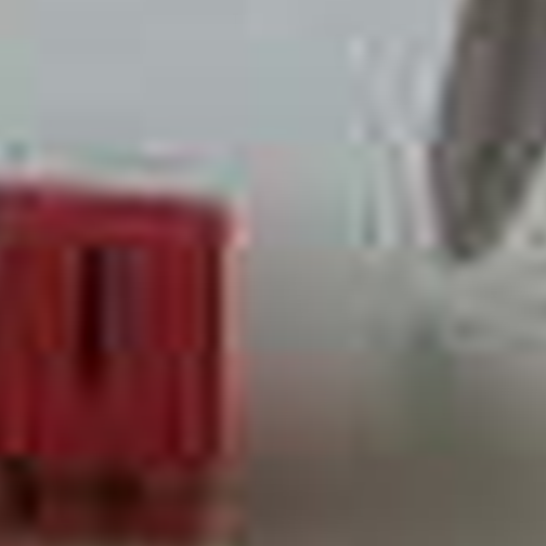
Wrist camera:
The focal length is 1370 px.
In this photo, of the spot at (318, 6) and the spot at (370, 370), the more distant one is the spot at (318, 6).
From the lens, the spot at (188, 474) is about 180 mm away.
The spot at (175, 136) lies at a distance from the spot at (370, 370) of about 53 mm.
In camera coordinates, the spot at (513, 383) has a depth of 223 mm.
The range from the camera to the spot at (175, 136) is 236 mm.
